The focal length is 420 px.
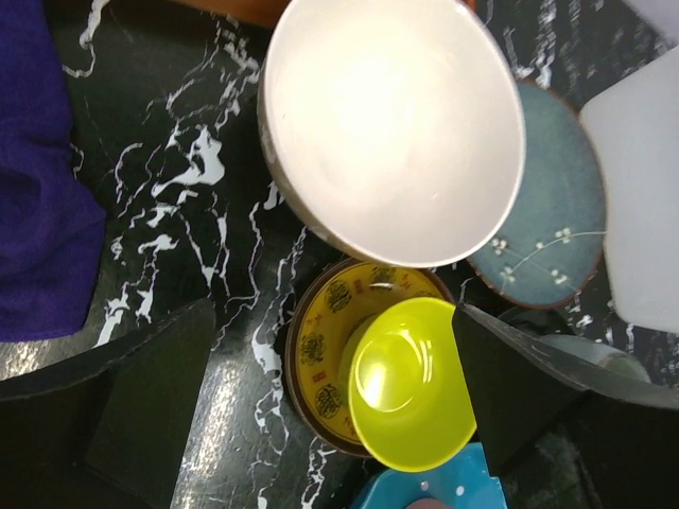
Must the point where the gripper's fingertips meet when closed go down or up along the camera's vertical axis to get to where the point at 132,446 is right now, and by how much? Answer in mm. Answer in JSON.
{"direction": "down", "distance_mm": 22}

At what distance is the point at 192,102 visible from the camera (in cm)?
27.7

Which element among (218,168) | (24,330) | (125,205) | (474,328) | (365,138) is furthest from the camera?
(365,138)

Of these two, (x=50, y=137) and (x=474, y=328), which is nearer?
(x=474, y=328)

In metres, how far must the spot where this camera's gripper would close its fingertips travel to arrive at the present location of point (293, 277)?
0.152

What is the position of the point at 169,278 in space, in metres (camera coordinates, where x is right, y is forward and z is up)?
(-0.109, 0.262, -0.013)

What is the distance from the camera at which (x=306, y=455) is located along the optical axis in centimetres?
29.2

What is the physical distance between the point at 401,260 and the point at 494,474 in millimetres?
142

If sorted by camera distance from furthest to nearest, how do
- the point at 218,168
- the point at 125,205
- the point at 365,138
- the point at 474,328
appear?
the point at 365,138, the point at 218,168, the point at 125,205, the point at 474,328

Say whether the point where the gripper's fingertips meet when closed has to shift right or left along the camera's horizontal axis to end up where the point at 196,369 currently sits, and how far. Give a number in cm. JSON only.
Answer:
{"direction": "left", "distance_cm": 4.3}

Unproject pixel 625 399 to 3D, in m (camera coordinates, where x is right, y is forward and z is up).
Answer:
(0.046, 0.066, -0.023)

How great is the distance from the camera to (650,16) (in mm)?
530

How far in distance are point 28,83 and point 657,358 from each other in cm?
63.9

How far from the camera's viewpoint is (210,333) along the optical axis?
0.471 ft

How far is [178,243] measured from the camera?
266 mm

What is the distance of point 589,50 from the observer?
47.5cm

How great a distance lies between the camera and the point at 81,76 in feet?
0.819

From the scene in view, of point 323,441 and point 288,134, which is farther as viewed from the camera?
point 323,441

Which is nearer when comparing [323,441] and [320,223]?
[320,223]

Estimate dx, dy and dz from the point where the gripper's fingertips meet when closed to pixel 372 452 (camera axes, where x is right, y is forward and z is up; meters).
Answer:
(0.021, 0.102, -0.099)

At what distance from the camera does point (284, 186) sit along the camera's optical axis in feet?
0.781

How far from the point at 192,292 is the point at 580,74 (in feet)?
1.561

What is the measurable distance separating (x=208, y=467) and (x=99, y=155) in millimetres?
207

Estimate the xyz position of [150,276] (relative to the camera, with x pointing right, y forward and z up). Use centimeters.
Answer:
(-11.9, 25.8, -1.1)

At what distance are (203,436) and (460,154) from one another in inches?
10.48

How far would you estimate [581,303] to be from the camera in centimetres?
43.2

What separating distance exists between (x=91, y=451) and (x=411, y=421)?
262mm
